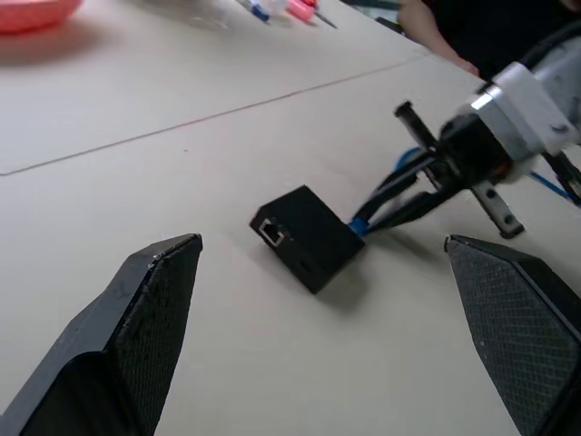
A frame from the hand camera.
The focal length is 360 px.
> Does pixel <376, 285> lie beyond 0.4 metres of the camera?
nope
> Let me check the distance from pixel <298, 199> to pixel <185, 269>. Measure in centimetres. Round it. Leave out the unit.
15
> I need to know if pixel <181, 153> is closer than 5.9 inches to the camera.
nope
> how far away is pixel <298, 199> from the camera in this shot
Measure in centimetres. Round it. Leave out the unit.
23
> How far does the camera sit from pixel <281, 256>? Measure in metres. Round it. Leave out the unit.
0.22
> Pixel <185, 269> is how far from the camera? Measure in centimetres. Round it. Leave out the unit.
9
